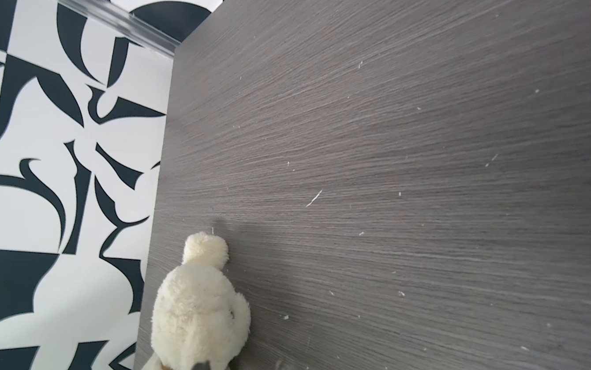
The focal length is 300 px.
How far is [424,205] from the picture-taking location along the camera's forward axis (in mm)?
235

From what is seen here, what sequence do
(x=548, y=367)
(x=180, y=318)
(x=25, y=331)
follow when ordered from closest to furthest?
1. (x=548, y=367)
2. (x=180, y=318)
3. (x=25, y=331)

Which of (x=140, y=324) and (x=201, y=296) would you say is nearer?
(x=201, y=296)

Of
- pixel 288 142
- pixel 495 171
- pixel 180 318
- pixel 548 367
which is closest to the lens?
pixel 548 367

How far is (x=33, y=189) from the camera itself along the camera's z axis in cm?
47.8

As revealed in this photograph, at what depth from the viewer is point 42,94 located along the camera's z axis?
0.502 meters

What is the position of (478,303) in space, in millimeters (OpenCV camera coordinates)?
(112, 70, 200)

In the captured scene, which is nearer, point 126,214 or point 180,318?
point 180,318

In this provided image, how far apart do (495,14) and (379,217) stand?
0.150m

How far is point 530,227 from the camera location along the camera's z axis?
0.194 meters

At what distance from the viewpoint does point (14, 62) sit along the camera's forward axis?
1.559 feet

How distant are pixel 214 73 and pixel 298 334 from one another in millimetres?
418

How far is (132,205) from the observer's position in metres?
0.608

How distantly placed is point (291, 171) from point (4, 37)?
0.572 m

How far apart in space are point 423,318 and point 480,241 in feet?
0.199

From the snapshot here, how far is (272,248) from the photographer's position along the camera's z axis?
33.3cm

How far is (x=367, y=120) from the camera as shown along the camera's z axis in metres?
0.284

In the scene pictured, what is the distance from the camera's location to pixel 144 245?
62.2 cm

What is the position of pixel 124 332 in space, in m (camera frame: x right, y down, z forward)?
(-0.373, 0.300, 0.577)

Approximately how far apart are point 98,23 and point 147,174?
1.004 ft

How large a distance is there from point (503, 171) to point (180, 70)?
0.618 meters

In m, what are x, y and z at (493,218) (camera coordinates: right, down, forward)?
(0.121, 0.021, 0.207)
